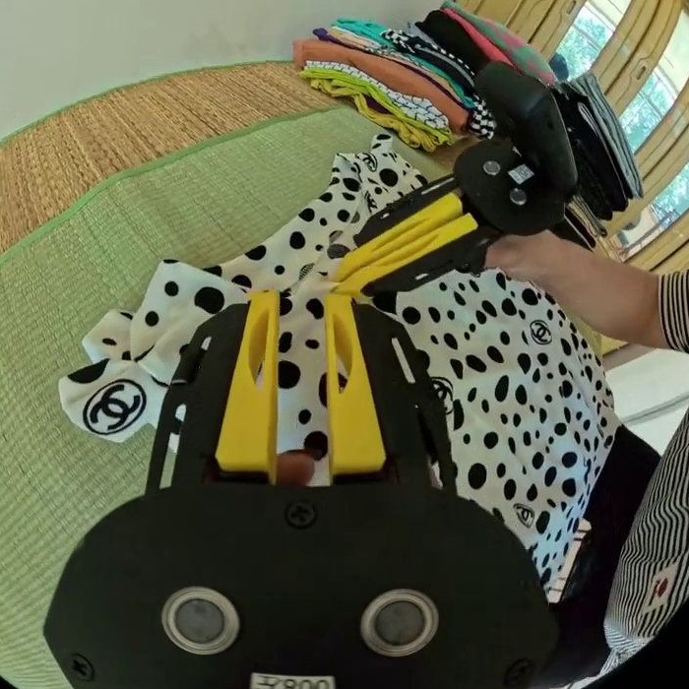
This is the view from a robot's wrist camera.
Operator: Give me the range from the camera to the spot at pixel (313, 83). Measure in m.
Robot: 0.371 m
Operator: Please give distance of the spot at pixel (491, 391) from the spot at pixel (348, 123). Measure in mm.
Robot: 436 mm
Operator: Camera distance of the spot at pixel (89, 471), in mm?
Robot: 125 mm
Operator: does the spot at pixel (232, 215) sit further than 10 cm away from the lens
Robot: Yes
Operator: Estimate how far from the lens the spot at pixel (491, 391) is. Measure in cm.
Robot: 26.3 cm
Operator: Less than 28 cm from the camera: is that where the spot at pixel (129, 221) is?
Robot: Yes
